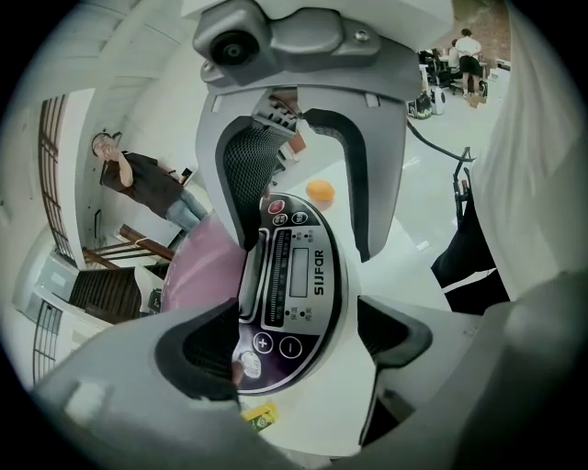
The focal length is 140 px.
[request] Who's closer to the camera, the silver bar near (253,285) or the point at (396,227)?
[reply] The silver bar near (253,285)
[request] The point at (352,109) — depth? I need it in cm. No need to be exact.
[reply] About 5 cm
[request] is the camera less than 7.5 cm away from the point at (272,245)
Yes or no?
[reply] No
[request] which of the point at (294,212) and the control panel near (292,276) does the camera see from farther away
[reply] The point at (294,212)
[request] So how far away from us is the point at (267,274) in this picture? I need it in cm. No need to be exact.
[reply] About 11 cm
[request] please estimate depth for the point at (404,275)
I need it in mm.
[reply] About 215 mm
